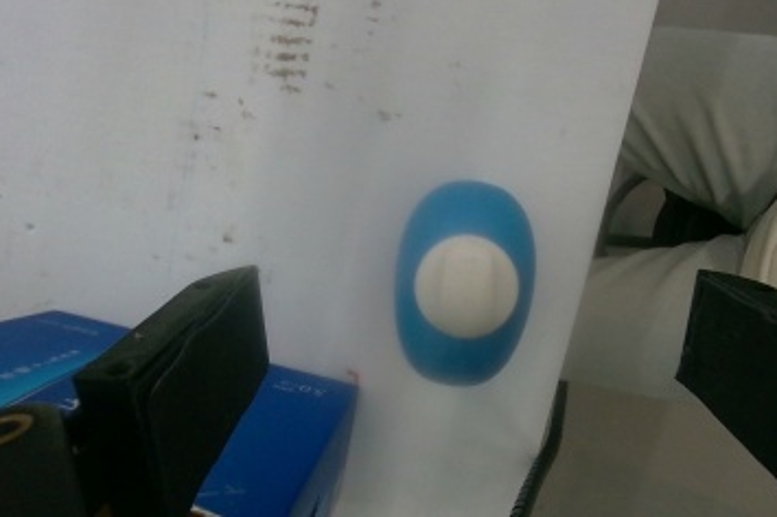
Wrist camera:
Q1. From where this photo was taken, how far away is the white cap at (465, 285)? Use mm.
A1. 146 millimeters

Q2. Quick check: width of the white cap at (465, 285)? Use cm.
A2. 3.3 centimeters

